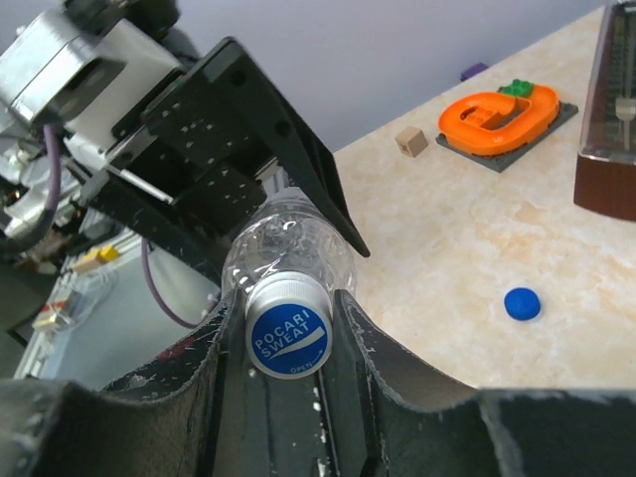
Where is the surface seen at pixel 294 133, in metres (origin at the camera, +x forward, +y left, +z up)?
(0.215, 0.012, 0.052)

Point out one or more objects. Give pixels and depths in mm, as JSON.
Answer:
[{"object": "loose dark blue cap", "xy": [522, 303], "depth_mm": 401}]

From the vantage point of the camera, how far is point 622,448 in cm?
3.2

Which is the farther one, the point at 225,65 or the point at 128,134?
the point at 128,134

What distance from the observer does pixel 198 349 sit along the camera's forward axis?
0.302ft

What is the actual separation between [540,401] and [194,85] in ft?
0.660

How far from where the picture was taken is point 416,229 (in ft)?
1.794

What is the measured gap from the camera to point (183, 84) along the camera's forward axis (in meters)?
0.197

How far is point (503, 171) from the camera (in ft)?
1.775

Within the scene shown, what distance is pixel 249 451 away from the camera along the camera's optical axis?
71 mm

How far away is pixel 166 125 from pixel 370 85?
2.018 ft

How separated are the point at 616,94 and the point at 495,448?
0.430m

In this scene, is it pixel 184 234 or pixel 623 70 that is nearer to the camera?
pixel 184 234

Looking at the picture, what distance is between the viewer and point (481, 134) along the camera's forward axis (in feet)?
1.842

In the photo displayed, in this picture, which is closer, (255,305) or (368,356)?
(368,356)

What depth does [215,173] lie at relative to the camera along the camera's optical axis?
24.5 cm

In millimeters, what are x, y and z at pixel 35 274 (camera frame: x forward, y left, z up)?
(1900, 1289, -165)

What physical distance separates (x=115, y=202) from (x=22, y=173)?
4.073 feet
